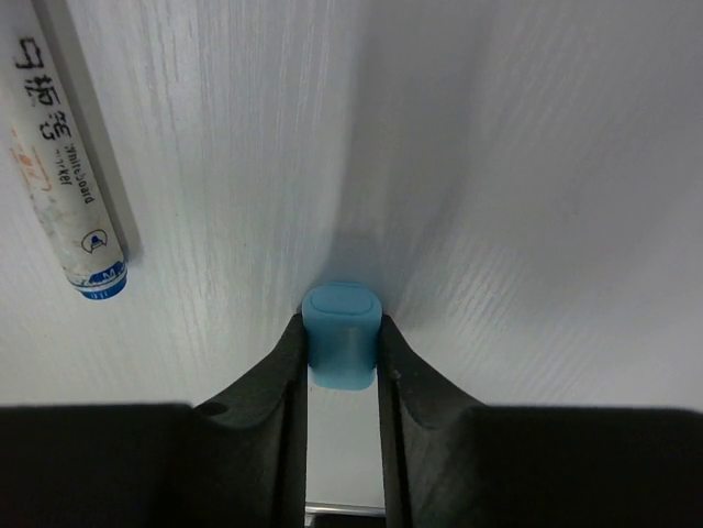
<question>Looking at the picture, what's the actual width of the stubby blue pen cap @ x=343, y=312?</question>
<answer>I'd estimate 2.0 centimeters.</answer>
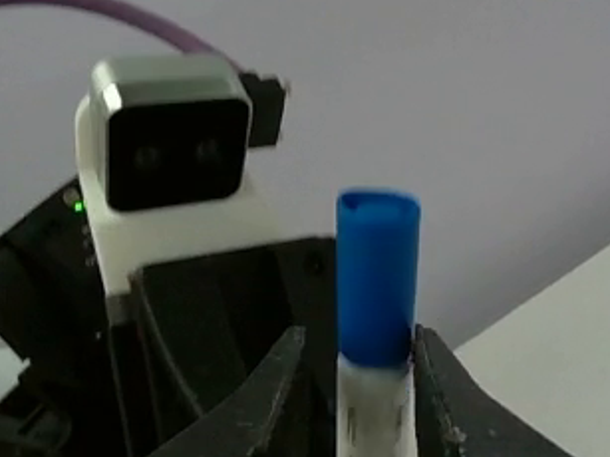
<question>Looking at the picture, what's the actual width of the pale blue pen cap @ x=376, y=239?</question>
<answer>I'd estimate 1.5 centimeters.</answer>
